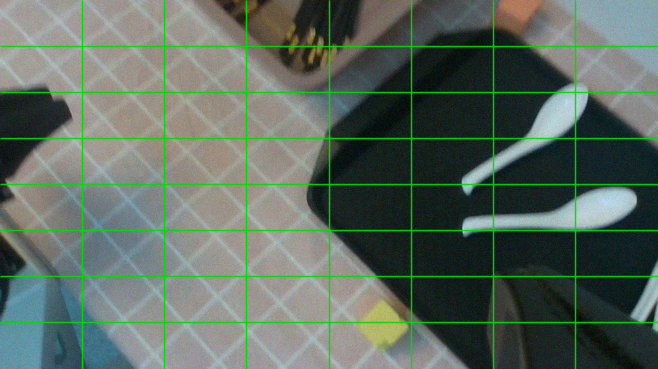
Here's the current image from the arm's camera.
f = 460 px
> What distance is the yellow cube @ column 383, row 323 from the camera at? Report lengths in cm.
42.2 centimeters
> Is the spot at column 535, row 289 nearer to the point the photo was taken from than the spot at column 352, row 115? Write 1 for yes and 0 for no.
1
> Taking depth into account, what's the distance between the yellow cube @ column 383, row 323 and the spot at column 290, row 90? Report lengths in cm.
26.8 centimeters
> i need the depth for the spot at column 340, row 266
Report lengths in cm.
46.9 centimeters
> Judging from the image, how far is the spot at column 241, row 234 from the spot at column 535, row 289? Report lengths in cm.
40.3 centimeters
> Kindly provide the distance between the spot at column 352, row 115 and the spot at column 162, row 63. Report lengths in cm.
22.8 centimeters
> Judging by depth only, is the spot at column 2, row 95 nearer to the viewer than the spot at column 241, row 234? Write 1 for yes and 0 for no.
1
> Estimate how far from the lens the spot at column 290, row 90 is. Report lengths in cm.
51.8 centimeters
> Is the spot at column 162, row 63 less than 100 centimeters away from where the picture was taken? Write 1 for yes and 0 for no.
1
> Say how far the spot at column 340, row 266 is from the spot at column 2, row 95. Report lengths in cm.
32.2 centimeters
